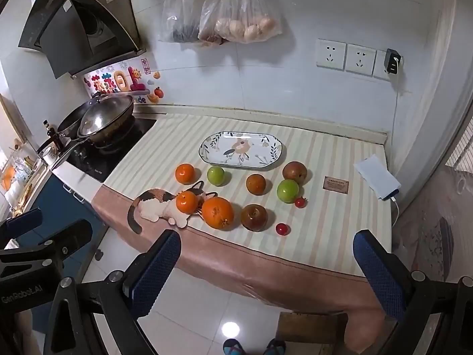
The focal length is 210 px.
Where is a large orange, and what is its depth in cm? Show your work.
Pixel: (217, 211)
Endpoints: (217, 197), (217, 229)
Apparent span = 229 - 197 = 32 px
Actual span ≈ 7.8 cm
Distance from the camera = focal length · actual span / apparent span = 210 · 7.8 / 32 = 51.2 cm
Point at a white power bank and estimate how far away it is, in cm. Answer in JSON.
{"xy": [379, 179], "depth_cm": 56.6}
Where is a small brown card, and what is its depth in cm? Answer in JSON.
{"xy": [336, 185], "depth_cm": 58.1}
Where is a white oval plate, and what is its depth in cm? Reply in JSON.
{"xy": [230, 148], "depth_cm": 69.8}
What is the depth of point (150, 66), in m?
0.736
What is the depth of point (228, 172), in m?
0.637
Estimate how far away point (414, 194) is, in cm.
60.2
